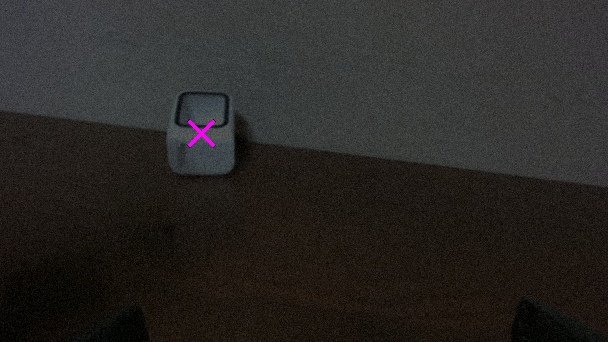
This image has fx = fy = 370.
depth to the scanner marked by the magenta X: 47.1 cm
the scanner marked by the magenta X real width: 8.6 cm
